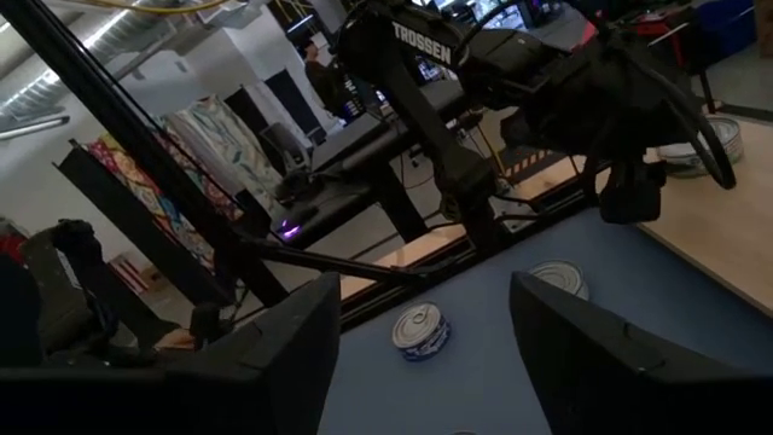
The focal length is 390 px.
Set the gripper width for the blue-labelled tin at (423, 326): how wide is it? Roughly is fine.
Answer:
Around 8 cm across.
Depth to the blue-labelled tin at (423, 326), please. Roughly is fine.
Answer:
It's roughly 54 cm from the lens.
